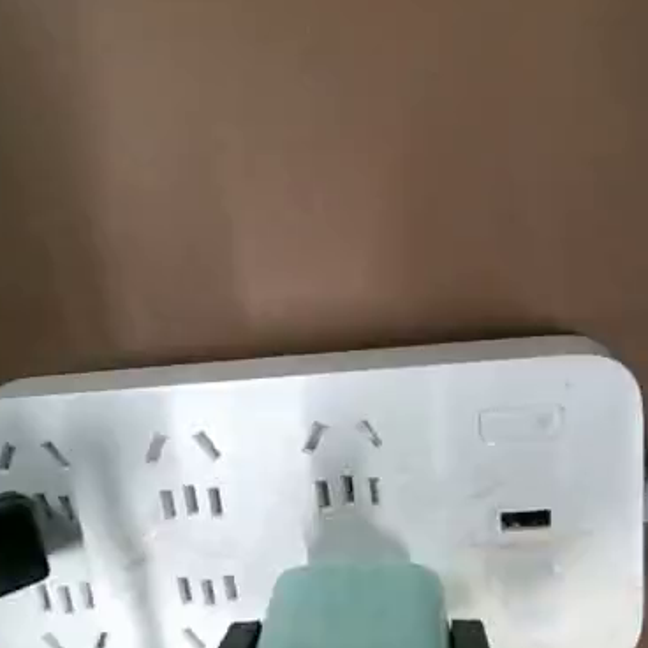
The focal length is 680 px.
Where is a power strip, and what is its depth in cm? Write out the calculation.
Pixel: (476, 460)
Opposite edges: (65, 538), (641, 499)
Size in the image = √((641 − 65)² + (538 − 499)²) = 577 px
Real size ≈ 15.0 cm
Distance = focal length × real size / size in the image = 680 × 15.0 / 577 = 17.7 cm
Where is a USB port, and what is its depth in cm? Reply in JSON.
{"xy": [515, 520], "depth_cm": 17.1}
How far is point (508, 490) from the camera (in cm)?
16.9
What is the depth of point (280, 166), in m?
0.180
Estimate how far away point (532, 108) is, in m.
0.173
